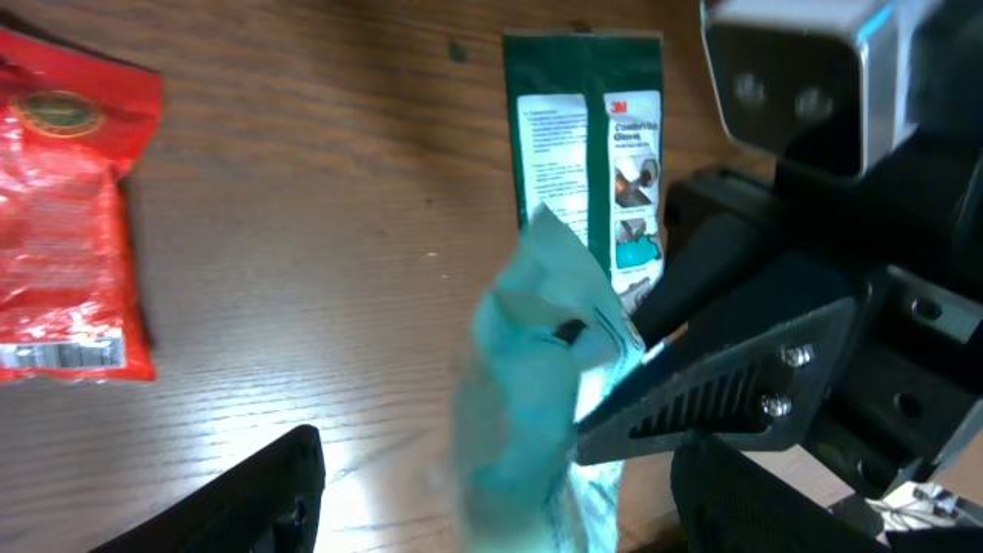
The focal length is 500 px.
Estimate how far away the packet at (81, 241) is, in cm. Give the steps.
Real size: about 15.1 cm
Edge pixels: (81, 54), (81, 378)
Size in the image = 378 - 54 = 324 px
Depth = focal length * real size / size in the image = 500 * 15.1 / 324 = 23.3 cm
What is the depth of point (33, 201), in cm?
21.2
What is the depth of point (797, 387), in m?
0.14
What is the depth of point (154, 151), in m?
0.25
